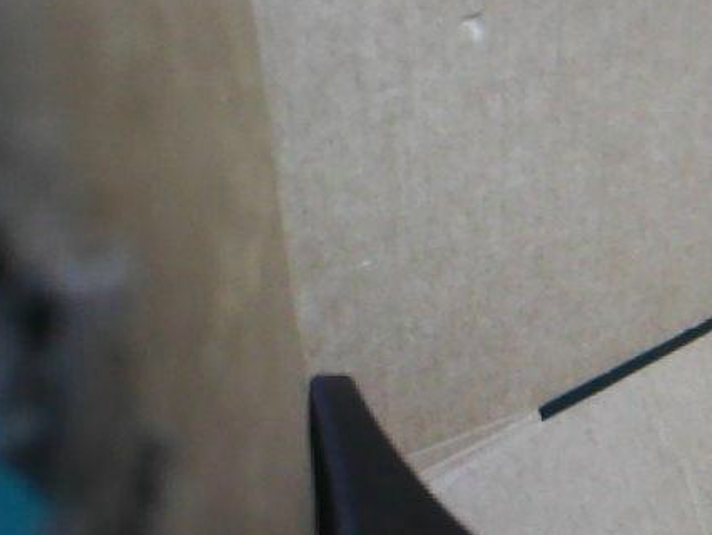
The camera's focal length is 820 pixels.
The depth of pixel (x=689, y=61) is 9.4 in.
Pixel (x=493, y=142) appears at a camera distance of 9.6 in.
In camera coordinates, pixel (x=495, y=119) has a depth of 9.5 in.
As far as I can tell, pixel (x=398, y=168) is 9.7 in from the camera.
